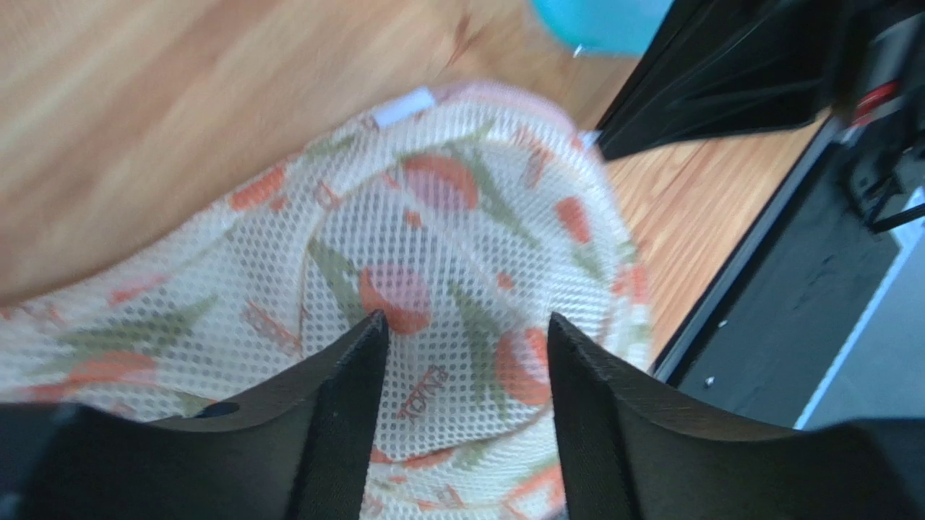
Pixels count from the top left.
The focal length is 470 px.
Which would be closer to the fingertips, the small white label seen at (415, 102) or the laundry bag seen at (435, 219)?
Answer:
The laundry bag.
